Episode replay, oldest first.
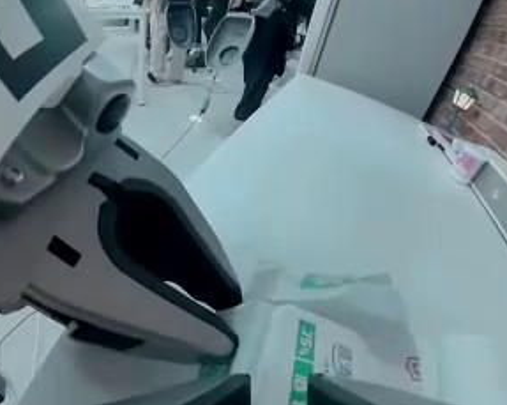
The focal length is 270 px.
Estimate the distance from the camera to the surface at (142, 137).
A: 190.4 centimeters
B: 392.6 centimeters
A: 190.4 centimeters
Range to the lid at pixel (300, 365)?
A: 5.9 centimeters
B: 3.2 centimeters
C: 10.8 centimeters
C: 10.8 centimeters
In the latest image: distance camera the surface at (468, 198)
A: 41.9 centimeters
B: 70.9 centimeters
A: 41.9 centimeters
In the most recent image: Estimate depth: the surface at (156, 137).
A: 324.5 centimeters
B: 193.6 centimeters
B: 193.6 centimeters
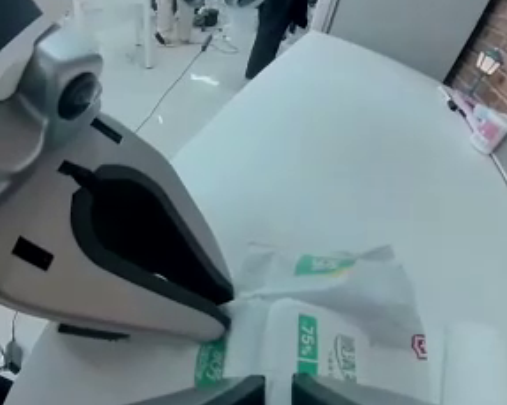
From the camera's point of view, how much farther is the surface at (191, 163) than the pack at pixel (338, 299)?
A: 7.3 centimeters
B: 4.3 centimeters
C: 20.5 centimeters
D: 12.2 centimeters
D: 12.2 centimeters
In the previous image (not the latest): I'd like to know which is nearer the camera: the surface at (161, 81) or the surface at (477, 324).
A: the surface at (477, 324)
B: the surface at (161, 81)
A: the surface at (477, 324)
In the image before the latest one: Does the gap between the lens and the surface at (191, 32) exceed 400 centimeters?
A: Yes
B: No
B: No
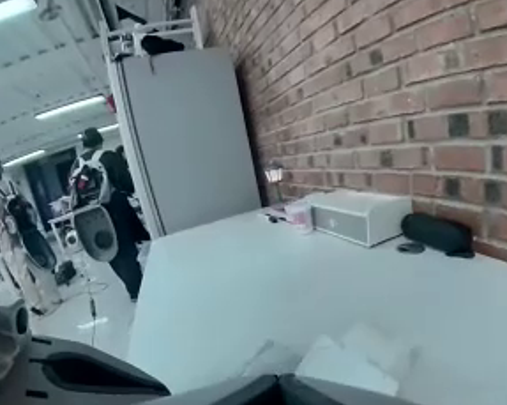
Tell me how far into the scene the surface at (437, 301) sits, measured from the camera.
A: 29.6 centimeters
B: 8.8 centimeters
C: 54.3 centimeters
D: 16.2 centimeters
A: 29.6 centimeters
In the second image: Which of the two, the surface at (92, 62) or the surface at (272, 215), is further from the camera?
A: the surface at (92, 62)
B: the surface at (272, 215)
B: the surface at (272, 215)
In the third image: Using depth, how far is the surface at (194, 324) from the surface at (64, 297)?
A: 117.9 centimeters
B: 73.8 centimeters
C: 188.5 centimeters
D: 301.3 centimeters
D: 301.3 centimeters
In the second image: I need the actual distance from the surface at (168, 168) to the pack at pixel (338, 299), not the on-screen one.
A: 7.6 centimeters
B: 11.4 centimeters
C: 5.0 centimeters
B: 11.4 centimeters
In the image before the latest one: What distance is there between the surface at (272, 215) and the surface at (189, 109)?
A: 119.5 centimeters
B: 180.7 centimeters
B: 180.7 centimeters
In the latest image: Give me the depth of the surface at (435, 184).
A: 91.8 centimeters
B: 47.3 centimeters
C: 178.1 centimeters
B: 47.3 centimeters
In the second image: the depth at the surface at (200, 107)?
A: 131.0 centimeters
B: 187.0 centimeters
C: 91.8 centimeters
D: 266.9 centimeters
B: 187.0 centimeters
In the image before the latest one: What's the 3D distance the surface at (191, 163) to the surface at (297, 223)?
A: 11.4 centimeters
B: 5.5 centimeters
A: 11.4 centimeters
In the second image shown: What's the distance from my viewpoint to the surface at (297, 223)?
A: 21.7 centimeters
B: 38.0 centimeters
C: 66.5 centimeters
A: 21.7 centimeters
